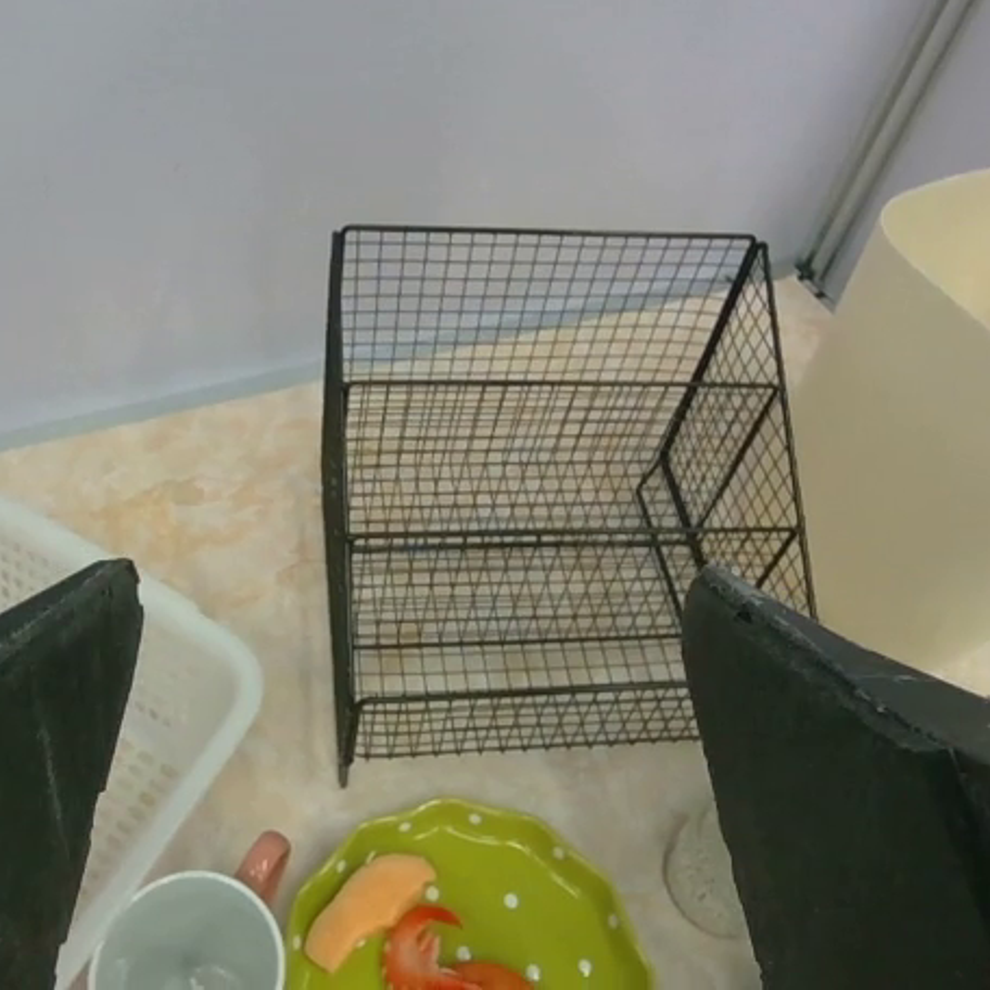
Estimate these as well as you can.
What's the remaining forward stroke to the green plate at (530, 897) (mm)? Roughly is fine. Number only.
71
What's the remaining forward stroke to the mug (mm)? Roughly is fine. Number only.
36
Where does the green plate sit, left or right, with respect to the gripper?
right
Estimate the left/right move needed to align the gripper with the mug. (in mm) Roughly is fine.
left: 101
